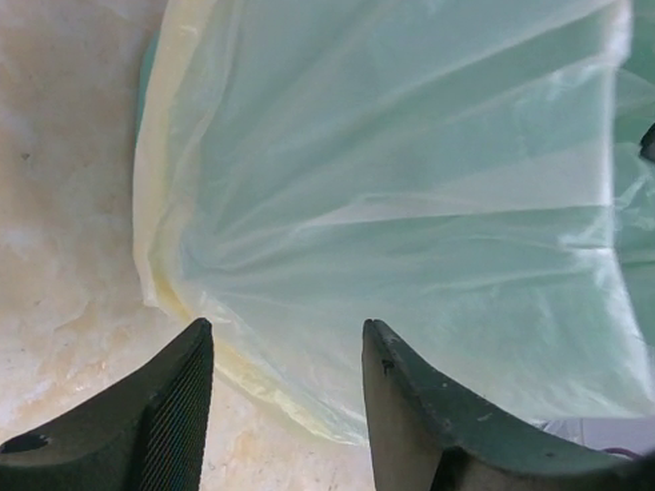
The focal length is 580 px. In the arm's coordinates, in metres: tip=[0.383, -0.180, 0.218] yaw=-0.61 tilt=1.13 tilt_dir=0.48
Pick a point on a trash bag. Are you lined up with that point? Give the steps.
Trash bag: at (406, 103)
Spot straight below the gripper: (11, 313)
Offset right in the image ≈ 0.040 m
Offset up in the image ≈ 0.068 m
Image right, in the arm's axes = (cos(yaw), sin(yaw)) = (cos(-0.61), sin(-0.61)) = (0.820, -0.573)
Image up, in the arm's axes = (-sin(yaw), cos(yaw)) = (0.573, 0.820)
Move = offset right × image right + offset up × image up = 0.040 × (0.820, -0.573) + 0.068 × (0.573, 0.820) = (0.072, 0.033) m
New position = tip + move = (0.383, -0.180) + (0.072, 0.033) = (0.455, -0.147) m
Distance to move = √(0.072² + 0.033²) = 0.079 m
Lined up (within 0.02 m)? 0.079 ≥ 0.02, so no
